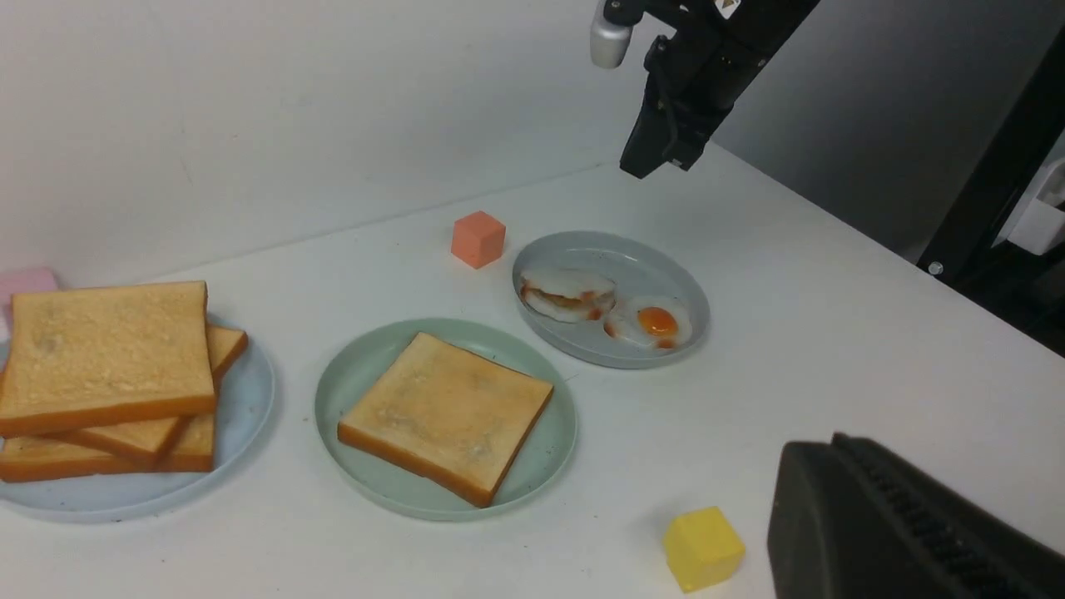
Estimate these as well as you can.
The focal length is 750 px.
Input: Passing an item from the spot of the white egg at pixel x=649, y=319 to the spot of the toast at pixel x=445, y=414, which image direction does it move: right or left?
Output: left
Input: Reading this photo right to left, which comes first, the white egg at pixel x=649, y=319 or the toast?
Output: the white egg
